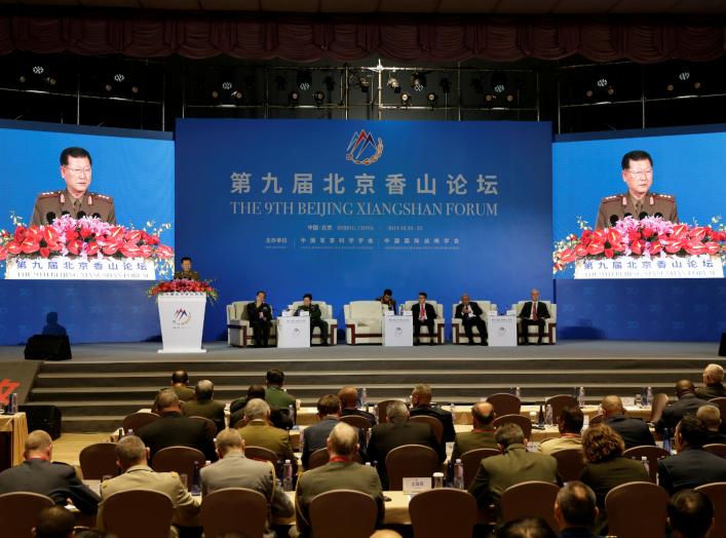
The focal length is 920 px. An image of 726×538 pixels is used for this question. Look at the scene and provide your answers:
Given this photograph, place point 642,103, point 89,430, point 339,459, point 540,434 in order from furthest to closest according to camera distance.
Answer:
point 642,103, point 89,430, point 540,434, point 339,459

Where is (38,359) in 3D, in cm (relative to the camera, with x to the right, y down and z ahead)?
(-409, 115, 1160)

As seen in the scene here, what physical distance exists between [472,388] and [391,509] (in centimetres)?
686

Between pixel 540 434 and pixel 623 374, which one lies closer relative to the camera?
pixel 540 434

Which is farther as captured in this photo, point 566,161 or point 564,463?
point 566,161

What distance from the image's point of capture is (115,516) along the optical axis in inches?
168

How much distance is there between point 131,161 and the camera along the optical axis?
1589 cm

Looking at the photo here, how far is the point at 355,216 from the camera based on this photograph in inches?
656

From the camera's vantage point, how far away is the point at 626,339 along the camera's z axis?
54.0 feet

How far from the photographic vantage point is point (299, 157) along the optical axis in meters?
16.6

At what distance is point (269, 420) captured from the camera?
6.41 metres

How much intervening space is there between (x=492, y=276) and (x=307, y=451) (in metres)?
11.3

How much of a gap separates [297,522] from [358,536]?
420mm

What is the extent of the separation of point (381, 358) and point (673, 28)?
6.38 metres

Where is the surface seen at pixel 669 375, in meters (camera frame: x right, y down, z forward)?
(3.88, 1.35, 11.67)

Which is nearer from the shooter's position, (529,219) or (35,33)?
(35,33)

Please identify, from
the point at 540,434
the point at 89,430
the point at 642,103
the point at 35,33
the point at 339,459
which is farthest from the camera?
the point at 642,103

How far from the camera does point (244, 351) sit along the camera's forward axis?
13.7 meters

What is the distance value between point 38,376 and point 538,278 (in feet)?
29.8

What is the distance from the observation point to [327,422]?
605 cm

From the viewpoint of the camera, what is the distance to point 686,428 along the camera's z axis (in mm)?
4781

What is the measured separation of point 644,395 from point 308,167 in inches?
365

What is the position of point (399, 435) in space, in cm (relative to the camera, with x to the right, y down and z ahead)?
(24, 109, 600)
